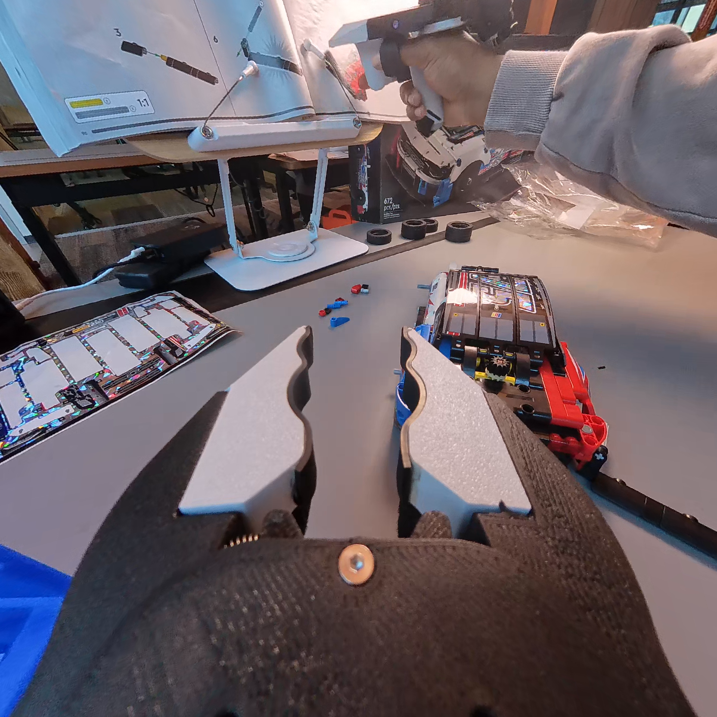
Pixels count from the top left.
Work out whether pixel (x=65, y=552) or pixel (x=395, y=647) is the more distant one.
Answer:
Pixel (x=65, y=552) is deeper.
If you measured straight from pixel (x=300, y=555) to pixel (x=6, y=239) with a ruler, what would you get in m?
Answer:
Roughly 2.616 meters.
Estimate depth: pixel (x=300, y=555). Answer in m.
Answer:
Roughly 0.051 meters from the viewpoint.
